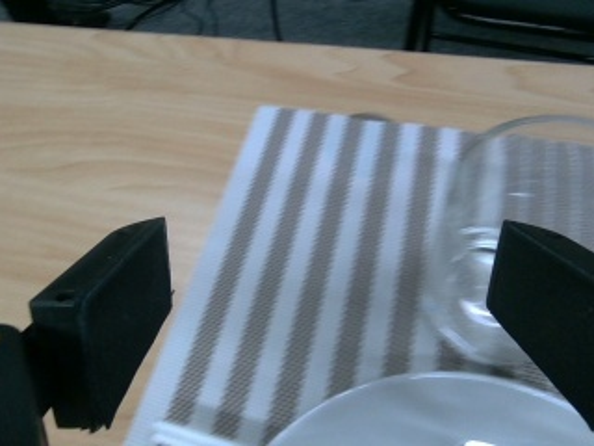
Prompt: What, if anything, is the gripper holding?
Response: The gripper is not holding anything.

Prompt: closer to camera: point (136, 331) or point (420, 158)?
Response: point (136, 331)

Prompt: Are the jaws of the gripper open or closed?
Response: They are open.

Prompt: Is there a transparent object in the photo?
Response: Yes, there is.

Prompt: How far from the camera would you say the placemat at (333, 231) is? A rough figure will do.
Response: 0.22 m

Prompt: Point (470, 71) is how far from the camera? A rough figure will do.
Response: 0.27 m

